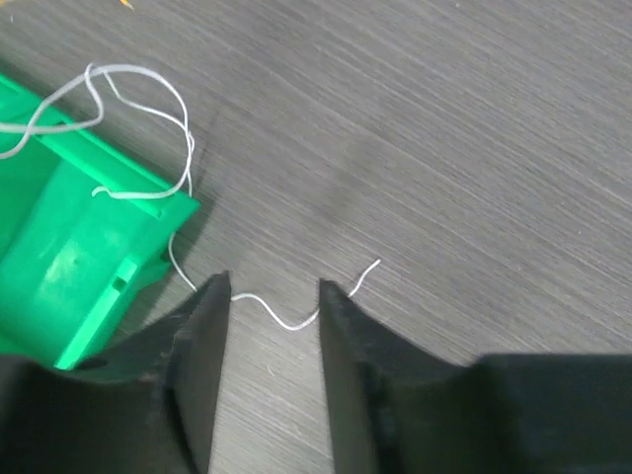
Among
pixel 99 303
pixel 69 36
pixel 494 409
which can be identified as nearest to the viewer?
pixel 494 409

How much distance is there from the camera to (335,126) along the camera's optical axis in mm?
303

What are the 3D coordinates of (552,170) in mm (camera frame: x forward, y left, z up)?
(310, -163, 46)

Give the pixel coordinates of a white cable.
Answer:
[255, 297]

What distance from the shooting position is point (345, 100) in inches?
11.89

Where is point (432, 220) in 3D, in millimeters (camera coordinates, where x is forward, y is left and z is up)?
(309, -81, 11)

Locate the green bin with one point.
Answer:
[57, 262]

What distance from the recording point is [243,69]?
0.979 ft

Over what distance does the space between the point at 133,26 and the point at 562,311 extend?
14.45 inches

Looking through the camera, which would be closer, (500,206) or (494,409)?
(494,409)

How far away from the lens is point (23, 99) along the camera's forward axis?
259mm

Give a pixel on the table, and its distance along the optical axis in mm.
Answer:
[502, 147], 308 mm

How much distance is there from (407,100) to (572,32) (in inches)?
4.69

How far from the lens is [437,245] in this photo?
0.311m

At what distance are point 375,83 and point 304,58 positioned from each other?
53mm

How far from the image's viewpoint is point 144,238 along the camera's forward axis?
23.9 cm

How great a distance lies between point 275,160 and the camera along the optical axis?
11.94 inches

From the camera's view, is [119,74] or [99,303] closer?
[99,303]

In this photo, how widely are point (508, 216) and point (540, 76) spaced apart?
98 millimetres

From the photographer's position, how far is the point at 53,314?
0.993 ft
